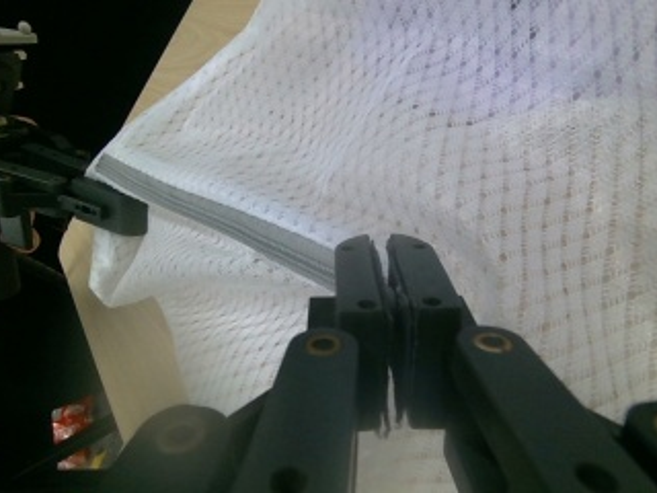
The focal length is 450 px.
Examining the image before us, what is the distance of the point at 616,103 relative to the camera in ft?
0.411

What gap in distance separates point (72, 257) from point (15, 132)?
25.1 centimetres

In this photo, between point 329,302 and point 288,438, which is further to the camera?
point 329,302

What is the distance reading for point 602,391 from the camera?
11.5cm

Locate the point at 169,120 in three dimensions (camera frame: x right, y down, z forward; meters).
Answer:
(-0.075, -0.060, 0.213)

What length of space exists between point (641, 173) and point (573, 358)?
53mm

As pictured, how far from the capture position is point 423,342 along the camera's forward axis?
7.4 centimetres

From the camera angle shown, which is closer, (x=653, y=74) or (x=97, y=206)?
(x=653, y=74)

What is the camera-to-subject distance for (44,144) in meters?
0.224

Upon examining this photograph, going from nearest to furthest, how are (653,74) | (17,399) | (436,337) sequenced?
(436,337), (653,74), (17,399)

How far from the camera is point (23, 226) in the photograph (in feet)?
0.659

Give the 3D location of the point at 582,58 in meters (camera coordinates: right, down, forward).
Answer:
(0.077, -0.057, 0.132)

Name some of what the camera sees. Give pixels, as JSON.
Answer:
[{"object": "zipper band", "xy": [214, 216]}, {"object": "bag", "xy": [540, 175]}]

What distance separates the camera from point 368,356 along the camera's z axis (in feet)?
0.250

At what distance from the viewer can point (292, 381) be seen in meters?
0.061

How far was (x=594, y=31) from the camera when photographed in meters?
0.128

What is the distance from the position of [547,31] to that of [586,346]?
97mm

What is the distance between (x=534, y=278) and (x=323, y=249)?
2.47 inches
